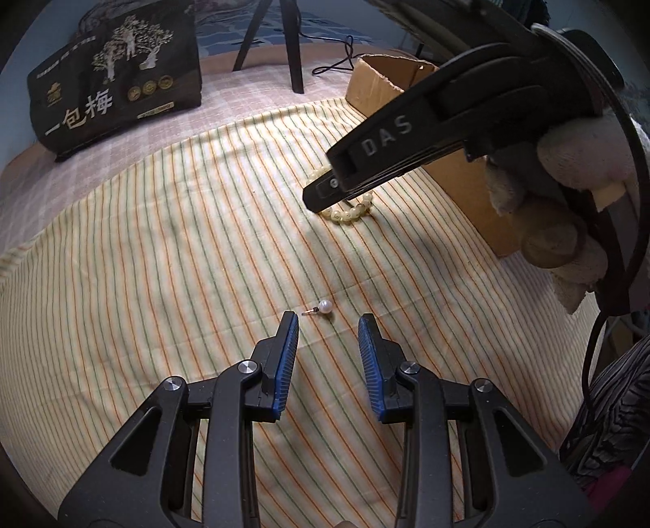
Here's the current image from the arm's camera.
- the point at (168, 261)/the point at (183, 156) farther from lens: point at (183, 156)
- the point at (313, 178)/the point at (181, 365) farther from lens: point at (313, 178)
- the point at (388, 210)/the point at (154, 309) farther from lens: point at (388, 210)
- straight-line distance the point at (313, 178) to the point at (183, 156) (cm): 12.0
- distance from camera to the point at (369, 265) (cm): 16.9
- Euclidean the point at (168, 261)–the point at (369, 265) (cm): 13.8
